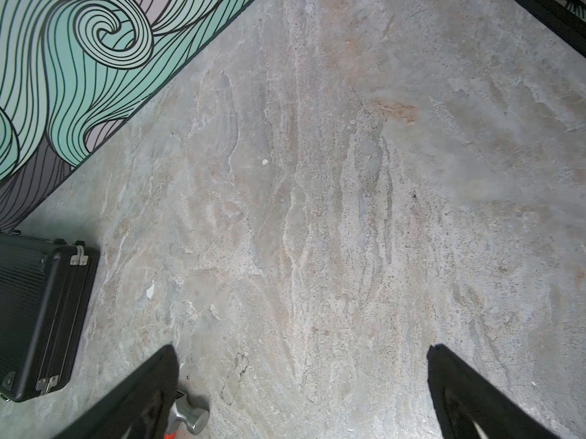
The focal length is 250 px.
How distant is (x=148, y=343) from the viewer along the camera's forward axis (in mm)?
352

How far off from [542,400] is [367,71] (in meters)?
0.34

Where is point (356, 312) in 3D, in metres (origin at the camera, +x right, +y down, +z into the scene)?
(0.066, 0.090, 0.258)

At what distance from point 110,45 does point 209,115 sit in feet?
0.70

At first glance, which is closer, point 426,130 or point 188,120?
point 426,130

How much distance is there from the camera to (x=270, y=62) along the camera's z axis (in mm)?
371

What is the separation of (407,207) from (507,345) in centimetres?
13.8

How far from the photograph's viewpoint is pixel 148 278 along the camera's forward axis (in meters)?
0.38

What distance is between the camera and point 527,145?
23.0cm

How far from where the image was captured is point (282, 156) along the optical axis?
1.081 ft

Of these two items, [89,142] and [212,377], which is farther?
[89,142]

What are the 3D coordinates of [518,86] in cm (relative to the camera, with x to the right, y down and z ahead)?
(22.6, -12.4, 24.4)

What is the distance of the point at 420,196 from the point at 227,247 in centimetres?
23.9

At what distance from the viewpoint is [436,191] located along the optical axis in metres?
0.25

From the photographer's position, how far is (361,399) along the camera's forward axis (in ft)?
0.79

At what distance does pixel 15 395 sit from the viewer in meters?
0.36

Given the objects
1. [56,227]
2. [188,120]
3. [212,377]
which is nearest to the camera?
[212,377]

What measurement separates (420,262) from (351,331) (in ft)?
0.31

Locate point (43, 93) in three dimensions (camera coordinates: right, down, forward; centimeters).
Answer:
(-43.0, -20.3, 44.0)

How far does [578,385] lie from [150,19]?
0.67 m

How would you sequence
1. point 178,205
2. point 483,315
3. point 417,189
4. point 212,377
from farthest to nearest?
point 178,205 → point 212,377 → point 417,189 → point 483,315

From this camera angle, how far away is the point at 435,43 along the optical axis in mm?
282

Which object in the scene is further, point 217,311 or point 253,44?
point 253,44
